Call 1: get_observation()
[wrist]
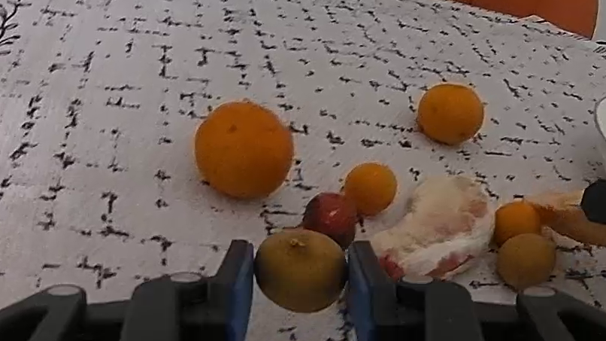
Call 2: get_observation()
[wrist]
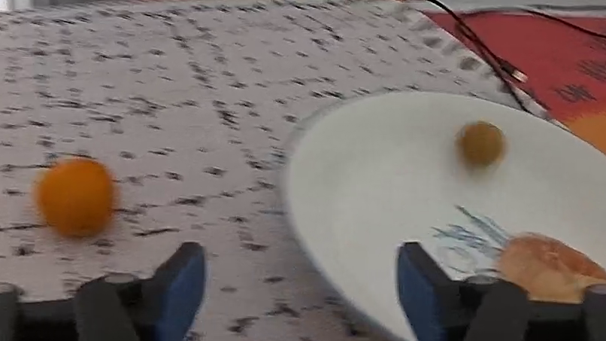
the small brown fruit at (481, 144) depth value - 30.8cm
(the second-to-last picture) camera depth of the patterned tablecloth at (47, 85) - 26.8cm
